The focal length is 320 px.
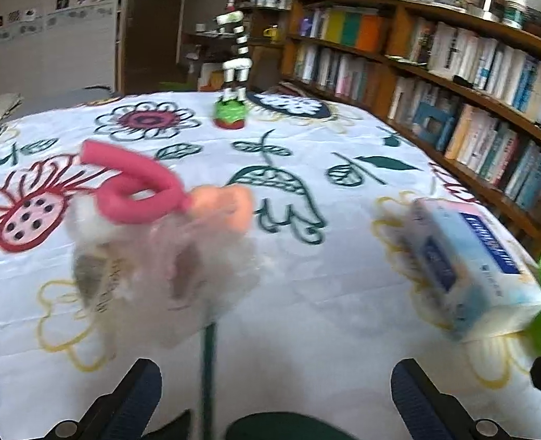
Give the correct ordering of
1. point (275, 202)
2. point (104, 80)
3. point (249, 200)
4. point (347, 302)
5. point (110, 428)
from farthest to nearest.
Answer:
point (104, 80)
point (275, 202)
point (249, 200)
point (347, 302)
point (110, 428)

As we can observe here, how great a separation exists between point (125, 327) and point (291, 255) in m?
0.131

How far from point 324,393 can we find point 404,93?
124.8 cm

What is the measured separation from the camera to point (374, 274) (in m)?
0.241

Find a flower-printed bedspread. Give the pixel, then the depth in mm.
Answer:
(303, 323), 193 mm

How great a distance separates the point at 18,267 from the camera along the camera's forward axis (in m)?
0.188

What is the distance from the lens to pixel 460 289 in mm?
198

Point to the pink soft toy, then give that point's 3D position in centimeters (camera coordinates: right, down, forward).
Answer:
[152, 198], at (-7.0, -1.4, 18.3)

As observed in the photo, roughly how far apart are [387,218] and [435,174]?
7.67 inches

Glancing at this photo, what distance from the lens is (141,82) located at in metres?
3.467

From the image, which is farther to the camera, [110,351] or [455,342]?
[455,342]

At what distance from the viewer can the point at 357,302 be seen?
215 mm

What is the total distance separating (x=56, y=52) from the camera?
8.106ft

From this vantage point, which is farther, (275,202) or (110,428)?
(275,202)

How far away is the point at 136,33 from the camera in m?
3.928

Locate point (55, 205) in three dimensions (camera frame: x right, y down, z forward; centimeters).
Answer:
(-19.6, -2.1, 24.8)

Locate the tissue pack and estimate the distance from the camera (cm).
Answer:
(464, 266), 19.8 cm

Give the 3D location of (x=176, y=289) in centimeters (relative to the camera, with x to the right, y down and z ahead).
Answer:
(-5.3, 3.8, 17.2)

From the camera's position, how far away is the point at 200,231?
19.1 cm

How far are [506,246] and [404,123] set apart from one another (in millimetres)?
1068
